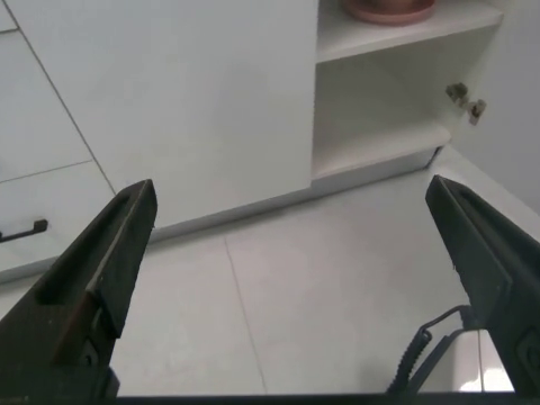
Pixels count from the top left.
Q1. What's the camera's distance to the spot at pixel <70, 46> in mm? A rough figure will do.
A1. 454

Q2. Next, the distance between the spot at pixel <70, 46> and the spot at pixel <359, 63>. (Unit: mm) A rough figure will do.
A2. 836

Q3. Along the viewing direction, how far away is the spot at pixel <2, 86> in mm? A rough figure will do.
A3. 464

